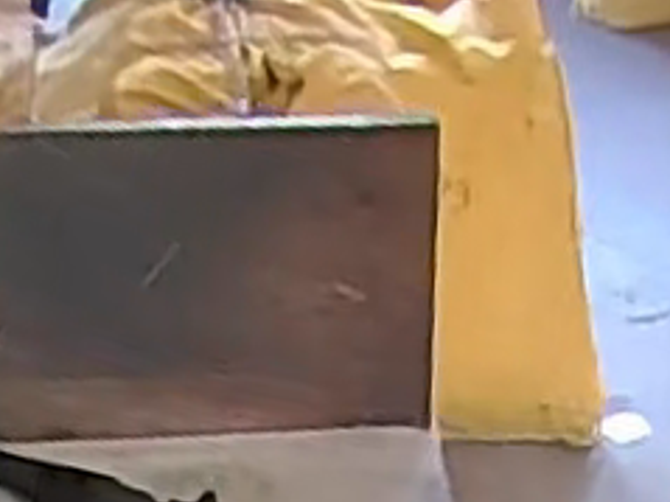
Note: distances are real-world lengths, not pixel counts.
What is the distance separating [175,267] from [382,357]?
82 mm

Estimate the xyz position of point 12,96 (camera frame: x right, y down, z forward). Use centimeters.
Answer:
(-27.7, -13.2, 157.3)

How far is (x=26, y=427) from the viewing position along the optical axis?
631 mm

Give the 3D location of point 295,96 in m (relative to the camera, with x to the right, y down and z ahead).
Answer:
(-0.030, -0.121, 1.424)

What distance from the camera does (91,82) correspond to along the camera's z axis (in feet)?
7.094

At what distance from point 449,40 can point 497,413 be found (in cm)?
46.8

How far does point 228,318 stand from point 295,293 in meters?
0.025

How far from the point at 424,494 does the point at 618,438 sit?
64.25 inches

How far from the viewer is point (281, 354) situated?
24.56 inches

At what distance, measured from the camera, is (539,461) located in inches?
82.75

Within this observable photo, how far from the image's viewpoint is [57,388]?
0.620 m

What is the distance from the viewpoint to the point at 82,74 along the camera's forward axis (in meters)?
2.195

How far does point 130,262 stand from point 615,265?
2093 millimetres

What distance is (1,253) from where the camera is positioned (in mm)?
612

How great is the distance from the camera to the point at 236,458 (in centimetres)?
61.9

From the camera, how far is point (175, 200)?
608 millimetres

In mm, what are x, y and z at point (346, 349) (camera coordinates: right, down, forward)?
(4, 35, 630)

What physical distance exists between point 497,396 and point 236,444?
145.9 cm
